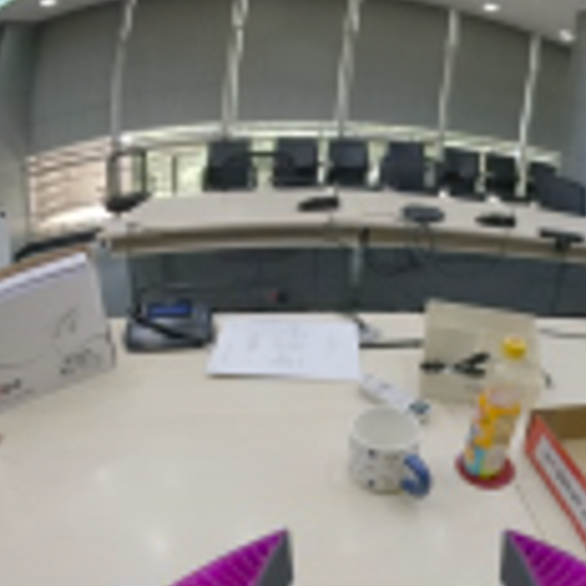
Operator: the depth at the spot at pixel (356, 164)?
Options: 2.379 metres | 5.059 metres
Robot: 5.059 metres
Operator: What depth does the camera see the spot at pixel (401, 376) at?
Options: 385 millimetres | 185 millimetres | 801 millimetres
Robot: 801 millimetres
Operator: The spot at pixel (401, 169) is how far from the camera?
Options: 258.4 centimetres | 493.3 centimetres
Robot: 493.3 centimetres
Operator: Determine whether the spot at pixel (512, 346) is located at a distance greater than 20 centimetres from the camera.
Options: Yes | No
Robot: Yes
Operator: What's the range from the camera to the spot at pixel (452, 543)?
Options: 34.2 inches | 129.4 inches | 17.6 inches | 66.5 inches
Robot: 17.6 inches
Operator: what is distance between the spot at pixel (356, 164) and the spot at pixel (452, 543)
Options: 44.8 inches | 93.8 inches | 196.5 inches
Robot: 196.5 inches
